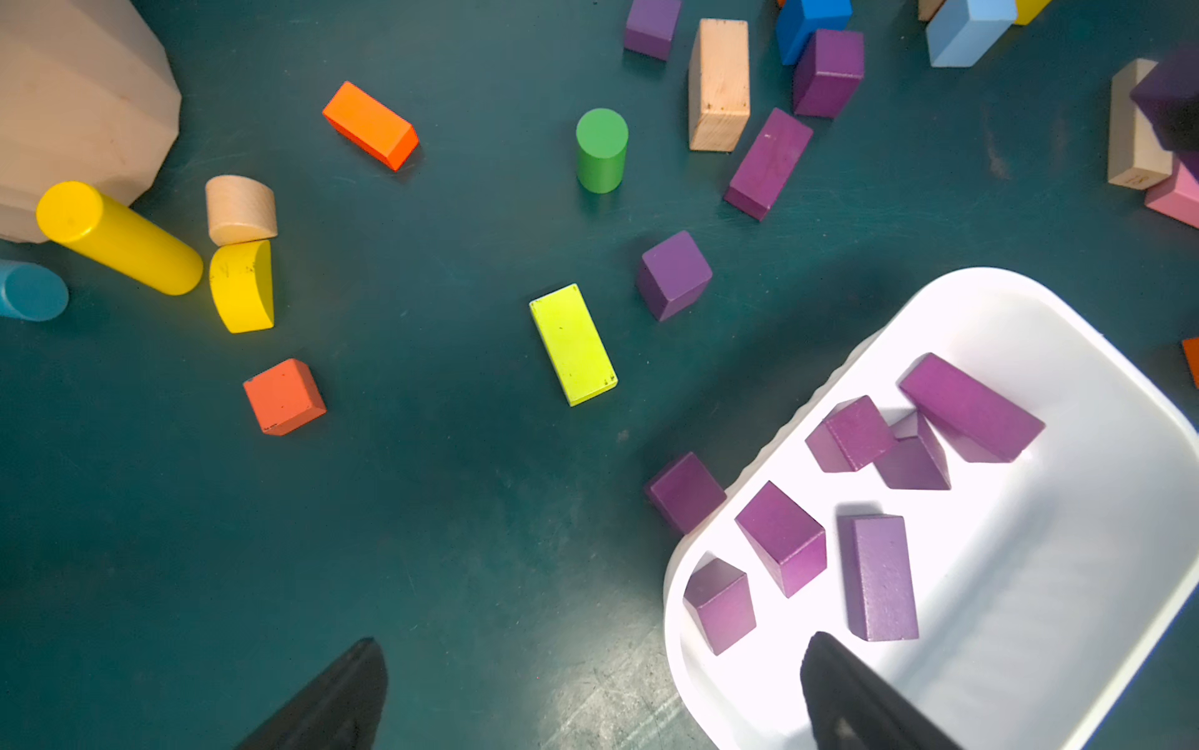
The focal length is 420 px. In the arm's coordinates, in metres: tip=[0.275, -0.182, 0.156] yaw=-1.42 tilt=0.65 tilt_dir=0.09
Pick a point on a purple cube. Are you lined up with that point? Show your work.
Purple cube: at (784, 535)
Spot straight below the gripper: (581, 550)
Gap right in the image ~ 0.103 m
Gap up in the image ~ 0.009 m
Image right, in the arm's axes = (cos(yaw), sin(yaw)) = (cos(-1.42), sin(-1.42)) = (0.150, -0.989)
Image up, in the arm's axes = (-sin(yaw), cos(yaw)) = (0.989, 0.150)
Move = gap right * image right + gap up * image up = 0.103 * (0.150, -0.989) + 0.009 * (0.989, 0.150) = (0.024, -0.101) m
Goal = tip + move = (0.275, -0.182) + (0.024, -0.101) = (0.299, -0.283) m
Distance to move = sqrt(0.024**2 + (-0.101)**2) = 0.104 m
Lined up (within 0.02 m)? 0.104 >= 0.02, so no
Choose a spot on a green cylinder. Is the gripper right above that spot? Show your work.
Green cylinder: at (601, 131)
Spot straight below the gripper: (581, 550)
Gap right in the image ~ 0.012 m
Gap up in the image ~ 0.217 m
Image right, in the arm's axes = (cos(yaw), sin(yaw)) = (cos(-1.42), sin(-1.42)) = (0.150, -0.989)
Image up, in the arm's axes = (-sin(yaw), cos(yaw)) = (0.989, 0.150)
Move = gap right * image right + gap up * image up = 0.012 * (0.150, -0.989) + 0.217 * (0.989, 0.150) = (0.216, 0.021) m
Goal = tip + move = (0.275, -0.182) + (0.216, 0.021) = (0.491, -0.161) m
Distance to move = sqrt(0.216**2 + 0.021**2) = 0.217 m
Lined up (within 0.02 m)? 0.217 >= 0.02, so no
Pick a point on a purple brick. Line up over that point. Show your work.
Purple brick: at (768, 165)
Spot straight below the gripper: (581, 550)
Gap right in the image ~ 0.114 m
Gap up in the image ~ 0.211 m
Image right, in the arm's axes = (cos(yaw), sin(yaw)) = (cos(-1.42), sin(-1.42)) = (0.150, -0.989)
Image up, in the arm's axes = (-sin(yaw), cos(yaw)) = (0.989, 0.150)
Move = gap right * image right + gap up * image up = 0.114 * (0.150, -0.989) + 0.211 * (0.989, 0.150) = (0.226, -0.081) m
Goal = tip + move = (0.275, -0.182) + (0.226, -0.081) = (0.501, -0.263) m
Distance to move = sqrt(0.226**2 + (-0.081)**2) = 0.240 m
Lined up before moving (within 0.02 m)? 0.240 >= 0.02, so no
